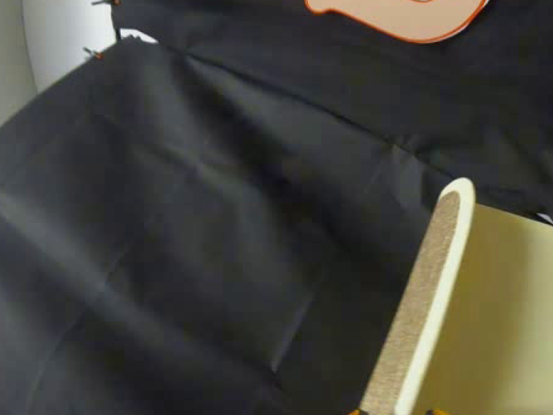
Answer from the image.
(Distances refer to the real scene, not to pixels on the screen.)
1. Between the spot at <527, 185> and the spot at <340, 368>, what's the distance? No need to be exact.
62 centimetres
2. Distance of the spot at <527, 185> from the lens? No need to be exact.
77 centimetres
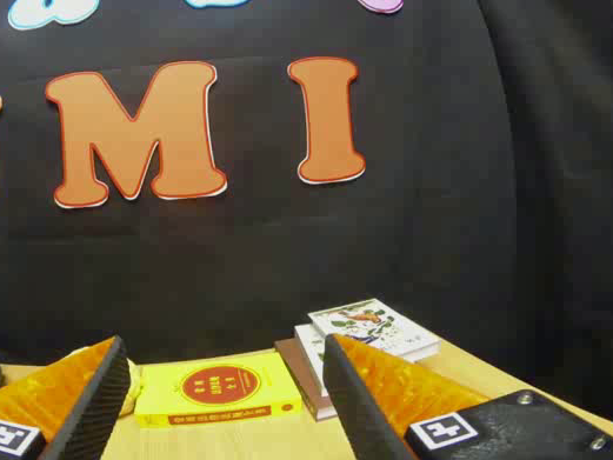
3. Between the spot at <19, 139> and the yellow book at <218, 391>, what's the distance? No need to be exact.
72 centimetres
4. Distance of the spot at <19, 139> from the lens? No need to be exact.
64 centimetres
